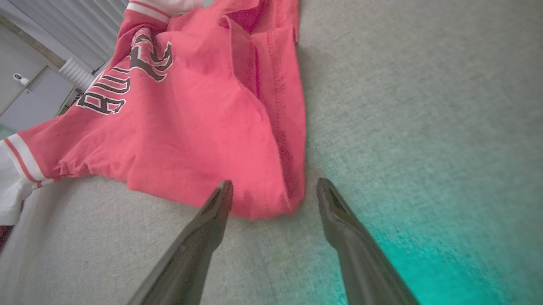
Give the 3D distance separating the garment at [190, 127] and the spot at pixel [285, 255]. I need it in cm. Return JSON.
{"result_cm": 10.6}
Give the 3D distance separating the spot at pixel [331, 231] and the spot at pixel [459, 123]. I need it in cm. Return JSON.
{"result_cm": 6.6}
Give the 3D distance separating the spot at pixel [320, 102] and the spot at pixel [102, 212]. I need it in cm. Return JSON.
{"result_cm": 17.9}
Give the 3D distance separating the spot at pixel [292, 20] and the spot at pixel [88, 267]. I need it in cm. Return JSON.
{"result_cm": 22.9}
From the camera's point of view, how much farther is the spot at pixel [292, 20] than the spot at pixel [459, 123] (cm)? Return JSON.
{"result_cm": 6.6}
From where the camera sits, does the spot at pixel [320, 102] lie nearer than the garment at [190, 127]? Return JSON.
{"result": true}
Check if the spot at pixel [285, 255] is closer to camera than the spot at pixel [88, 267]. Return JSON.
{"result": true}
